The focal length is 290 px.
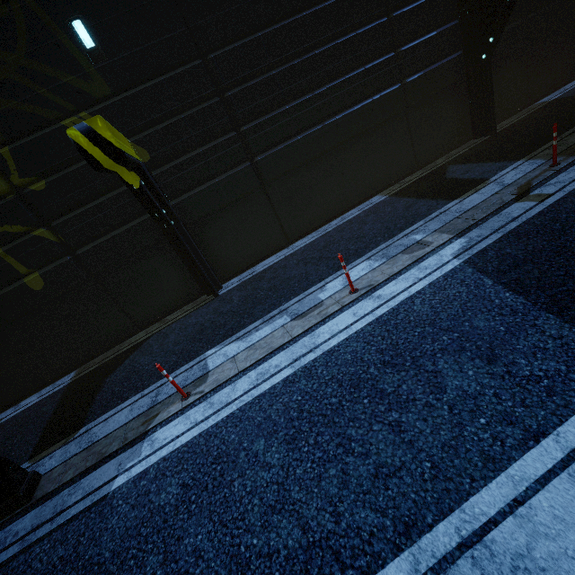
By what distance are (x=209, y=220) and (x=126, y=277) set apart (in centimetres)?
319

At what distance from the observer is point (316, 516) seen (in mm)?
3123

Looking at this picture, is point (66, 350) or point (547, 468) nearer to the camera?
point (547, 468)

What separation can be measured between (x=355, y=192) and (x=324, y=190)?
4.21 feet

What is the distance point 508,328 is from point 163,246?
352 inches

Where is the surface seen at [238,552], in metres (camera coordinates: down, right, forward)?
(2.91, -0.54, 3.15)

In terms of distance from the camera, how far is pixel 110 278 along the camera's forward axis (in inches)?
353

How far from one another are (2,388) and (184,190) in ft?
27.4

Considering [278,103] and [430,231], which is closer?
[430,231]

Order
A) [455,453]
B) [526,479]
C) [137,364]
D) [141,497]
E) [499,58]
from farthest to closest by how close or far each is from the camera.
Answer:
[499,58] → [137,364] → [141,497] → [455,453] → [526,479]

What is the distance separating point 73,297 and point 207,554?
8357mm

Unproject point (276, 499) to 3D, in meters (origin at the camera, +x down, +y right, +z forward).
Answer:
(2.54, -0.13, 3.44)

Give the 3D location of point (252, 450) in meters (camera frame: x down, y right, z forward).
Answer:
(2.34, -0.50, 4.12)

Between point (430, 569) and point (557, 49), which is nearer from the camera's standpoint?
point (430, 569)

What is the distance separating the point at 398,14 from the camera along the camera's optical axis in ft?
29.9

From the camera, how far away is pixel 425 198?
8852 millimetres

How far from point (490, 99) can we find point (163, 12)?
1101 cm

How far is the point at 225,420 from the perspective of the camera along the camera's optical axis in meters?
4.80

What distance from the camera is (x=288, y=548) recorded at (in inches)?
118

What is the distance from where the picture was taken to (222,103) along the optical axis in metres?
8.32

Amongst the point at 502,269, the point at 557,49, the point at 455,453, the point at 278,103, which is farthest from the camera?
the point at 557,49

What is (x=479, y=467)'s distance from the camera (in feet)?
9.43

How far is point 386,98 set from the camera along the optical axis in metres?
9.87
